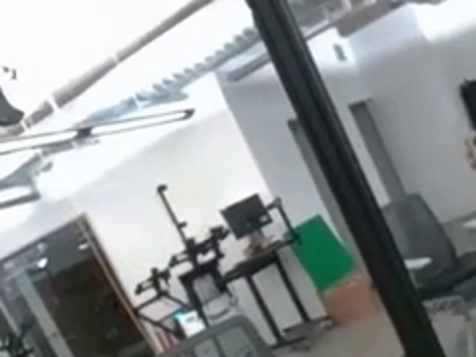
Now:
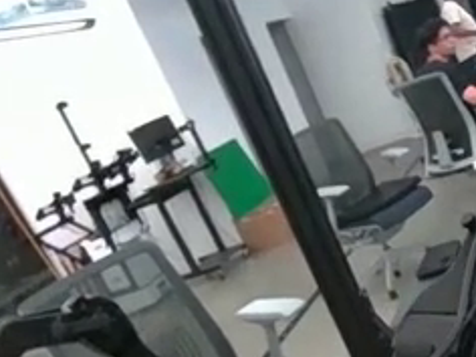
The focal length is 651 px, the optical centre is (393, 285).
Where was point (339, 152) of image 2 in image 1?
[420, 225]
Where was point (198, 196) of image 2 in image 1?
[284, 269]
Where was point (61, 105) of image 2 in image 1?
[161, 188]
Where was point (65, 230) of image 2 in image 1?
[161, 304]
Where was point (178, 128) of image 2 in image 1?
[266, 205]
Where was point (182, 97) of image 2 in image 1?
[270, 177]
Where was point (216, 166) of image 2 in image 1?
[301, 241]
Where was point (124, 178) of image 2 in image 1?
[215, 254]
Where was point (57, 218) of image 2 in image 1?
[154, 292]
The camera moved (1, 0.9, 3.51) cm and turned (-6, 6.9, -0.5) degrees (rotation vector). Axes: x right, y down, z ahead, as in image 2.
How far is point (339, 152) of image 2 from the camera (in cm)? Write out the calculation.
Same point in image 1: (420, 225)
Lens distortion: small
Without the rotation = (420, 225) rotated by (6, -6.9, 0.5) degrees = (342, 155)
Parallax in x = 342 - 339 = 3 px, too small to triangulate
Depth by eye ≈ 351.9 cm
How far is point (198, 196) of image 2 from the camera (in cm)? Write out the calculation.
Same point in image 1: (284, 269)
Lens distortion: small
Without the rotation = (284, 269) rotated by (6, -6.9, 0.5) degrees = (200, 198)
Parallax in x = 200 - 198 = 2 px, too small to triangulate
Depth by eye ≈ 526.3 cm
